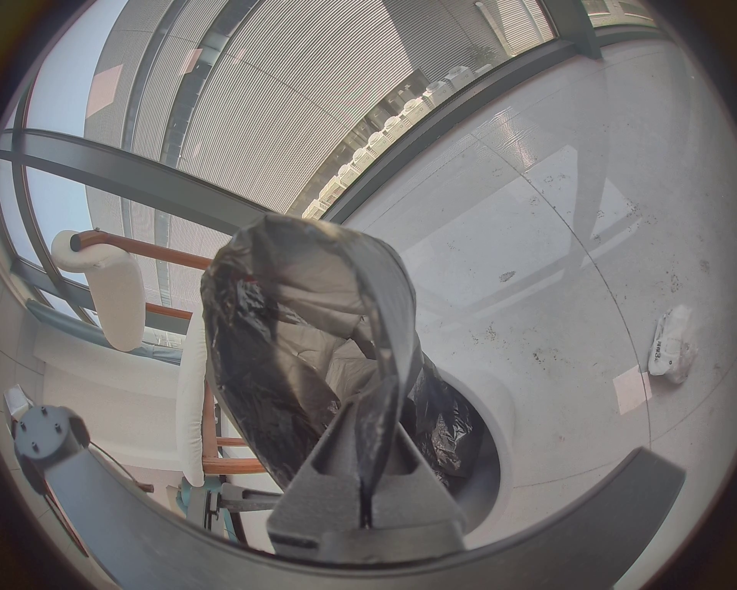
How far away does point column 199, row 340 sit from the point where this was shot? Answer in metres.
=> 0.265
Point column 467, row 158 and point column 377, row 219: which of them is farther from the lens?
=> point column 377, row 219
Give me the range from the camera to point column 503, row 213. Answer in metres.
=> 0.381
